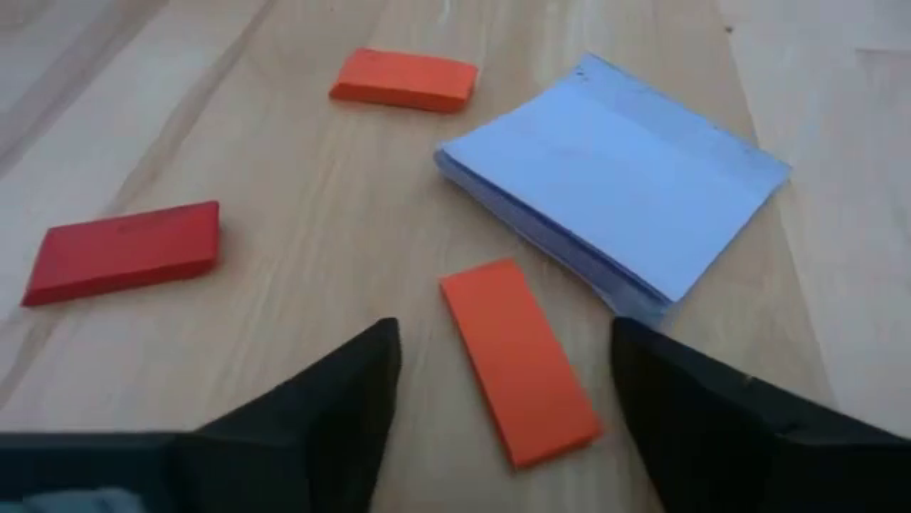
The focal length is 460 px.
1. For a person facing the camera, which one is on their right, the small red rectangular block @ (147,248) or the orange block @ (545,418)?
the small red rectangular block
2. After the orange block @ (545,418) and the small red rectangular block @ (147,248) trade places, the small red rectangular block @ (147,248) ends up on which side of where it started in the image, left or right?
right
